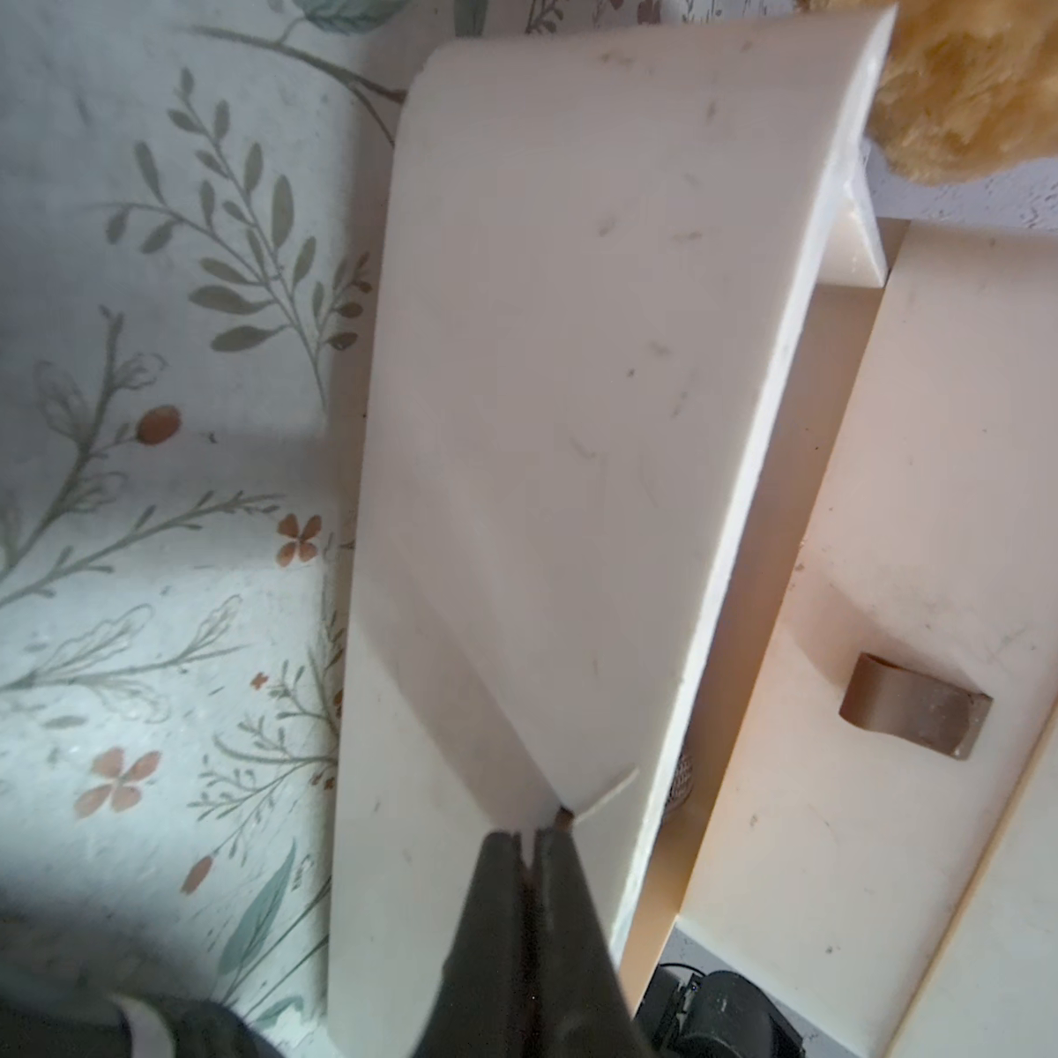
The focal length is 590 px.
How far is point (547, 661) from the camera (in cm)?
10.3
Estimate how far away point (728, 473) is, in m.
0.083
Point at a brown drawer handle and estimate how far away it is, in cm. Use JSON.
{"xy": [902, 703], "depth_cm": 18.3}
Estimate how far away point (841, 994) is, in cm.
20.6
